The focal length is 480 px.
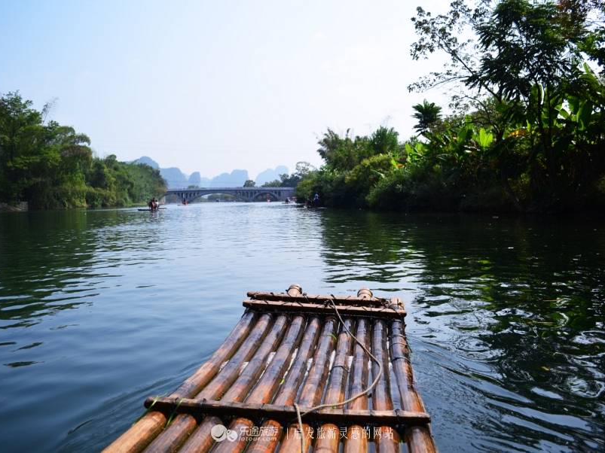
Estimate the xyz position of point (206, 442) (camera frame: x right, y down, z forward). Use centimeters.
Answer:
(-57, 127, 283)

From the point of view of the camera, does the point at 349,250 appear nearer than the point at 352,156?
Yes

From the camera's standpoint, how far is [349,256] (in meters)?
13.3

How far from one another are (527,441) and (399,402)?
0.93 meters

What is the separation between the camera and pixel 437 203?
32850 millimetres

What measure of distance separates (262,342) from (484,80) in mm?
20395

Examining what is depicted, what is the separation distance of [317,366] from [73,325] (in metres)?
4.36

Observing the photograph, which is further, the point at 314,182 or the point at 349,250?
the point at 314,182

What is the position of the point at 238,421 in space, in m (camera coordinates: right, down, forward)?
(-0.41, 1.25, 3.07)

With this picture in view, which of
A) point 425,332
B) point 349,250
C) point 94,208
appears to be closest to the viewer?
point 425,332

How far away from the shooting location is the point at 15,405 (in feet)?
14.0

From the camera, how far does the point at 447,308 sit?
7404mm

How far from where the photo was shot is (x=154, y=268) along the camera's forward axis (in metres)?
12.1

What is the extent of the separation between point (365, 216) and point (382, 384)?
1154 inches

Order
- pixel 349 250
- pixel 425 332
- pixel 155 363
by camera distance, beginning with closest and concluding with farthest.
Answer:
pixel 155 363 < pixel 425 332 < pixel 349 250

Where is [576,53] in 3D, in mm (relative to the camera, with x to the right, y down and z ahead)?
(11144, -7054, 19570)

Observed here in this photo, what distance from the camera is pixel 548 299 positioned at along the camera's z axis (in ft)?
25.0

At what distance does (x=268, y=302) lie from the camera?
5621mm

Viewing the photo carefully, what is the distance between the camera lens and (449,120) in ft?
95.3

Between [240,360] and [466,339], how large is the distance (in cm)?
306

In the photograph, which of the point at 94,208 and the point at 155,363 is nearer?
the point at 155,363

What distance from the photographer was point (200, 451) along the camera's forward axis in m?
2.73

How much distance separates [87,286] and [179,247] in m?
6.98
